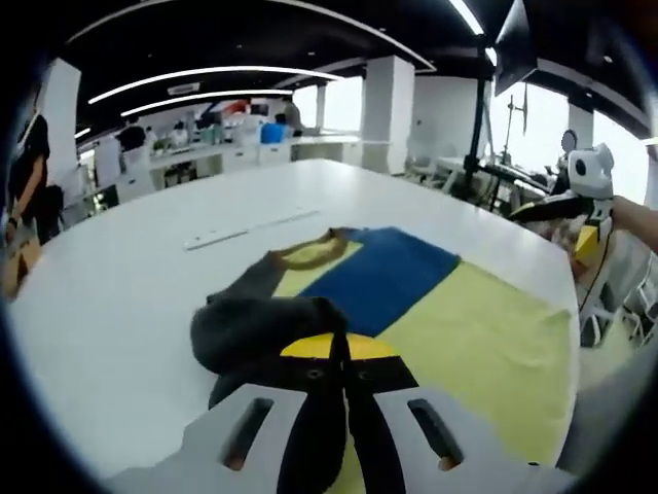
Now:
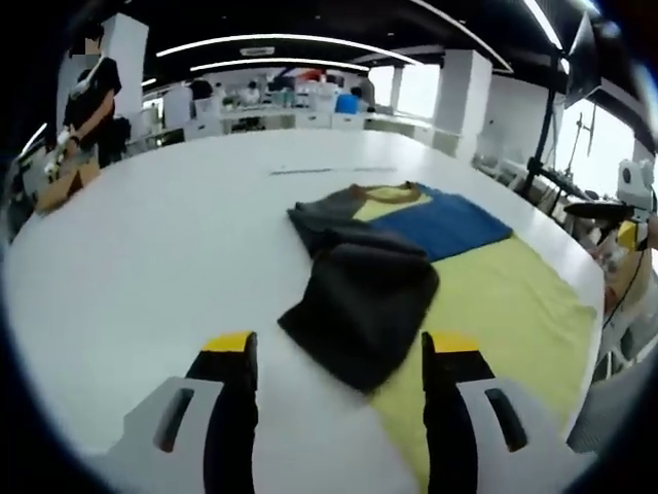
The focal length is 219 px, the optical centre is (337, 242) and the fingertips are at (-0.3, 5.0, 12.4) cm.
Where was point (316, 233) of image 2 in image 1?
[215, 347]
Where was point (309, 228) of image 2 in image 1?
[211, 340]
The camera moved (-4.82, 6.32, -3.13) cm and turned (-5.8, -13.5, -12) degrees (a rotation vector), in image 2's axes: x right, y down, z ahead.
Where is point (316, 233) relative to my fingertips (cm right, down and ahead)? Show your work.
Same point in image 1: (215, 347)
Lens distortion: too large to triangulate
Depth by eye: about 22.6 cm
Right of the camera: about -2.3 cm
Down from the camera: about -1.0 cm
Offset = (right, down, depth) - fingertips = (-2.3, -1.0, 22.6) - (-0.3, 5.0, 12.4) = (-2.0, -6.0, 10.2) cm
If I closed now, would that point be between the fingertips? no
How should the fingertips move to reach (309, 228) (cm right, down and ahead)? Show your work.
Same point in image 1: (211, 340)
Lens distortion: too large to triangulate
Depth by eye: about 23.5 cm
Right of the camera = (x - centre x) * depth / focal length = (309 - 337) * 23.5 / 219 = -3.0 cm
Down from the camera = (y - centre y) * depth / focal length = (228 - 242) * 23.5 / 219 = -1.5 cm
Offset = (right, down, depth) - fingertips = (-3.0, -1.5, 23.5) - (-0.3, 5.0, 12.4) = (-2.7, -6.5, 11.1) cm
If I closed now, would that point be between the fingertips? no
